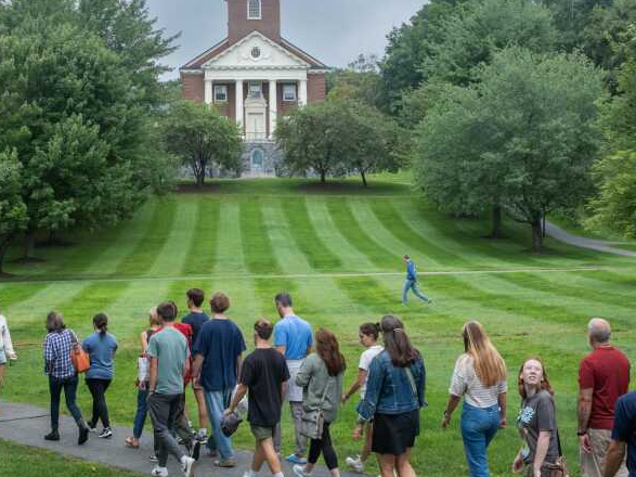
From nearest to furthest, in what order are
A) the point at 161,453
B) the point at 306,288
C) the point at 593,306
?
the point at 161,453 → the point at 593,306 → the point at 306,288

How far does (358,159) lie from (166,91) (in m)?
15.7

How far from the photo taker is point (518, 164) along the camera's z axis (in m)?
53.2

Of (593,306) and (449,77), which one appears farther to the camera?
(449,77)

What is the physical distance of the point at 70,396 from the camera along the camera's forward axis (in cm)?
1326

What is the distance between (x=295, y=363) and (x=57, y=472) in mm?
3021

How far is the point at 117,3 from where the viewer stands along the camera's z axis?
6507 cm

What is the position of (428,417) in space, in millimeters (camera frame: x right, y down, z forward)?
(1581, 2558, 14544)

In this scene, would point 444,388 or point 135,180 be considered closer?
point 444,388

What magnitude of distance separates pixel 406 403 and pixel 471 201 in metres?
46.4

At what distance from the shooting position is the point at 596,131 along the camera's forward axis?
53.8 meters

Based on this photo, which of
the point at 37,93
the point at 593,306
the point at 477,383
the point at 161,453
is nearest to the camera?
the point at 477,383

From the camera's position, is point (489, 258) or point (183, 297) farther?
point (489, 258)

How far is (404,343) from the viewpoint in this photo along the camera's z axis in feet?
31.0

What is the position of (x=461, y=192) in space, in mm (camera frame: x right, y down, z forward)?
(8102, -2621, 56888)

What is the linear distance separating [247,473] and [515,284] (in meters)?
24.9

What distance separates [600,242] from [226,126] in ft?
97.1

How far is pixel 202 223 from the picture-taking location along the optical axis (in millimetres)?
62196

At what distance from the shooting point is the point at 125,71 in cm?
5413

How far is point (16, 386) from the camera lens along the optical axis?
18019 millimetres

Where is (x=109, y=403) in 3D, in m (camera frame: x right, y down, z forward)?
(-3.34, 2.64, 16.28)

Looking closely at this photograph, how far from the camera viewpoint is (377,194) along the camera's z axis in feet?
245

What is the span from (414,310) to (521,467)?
19.5 m
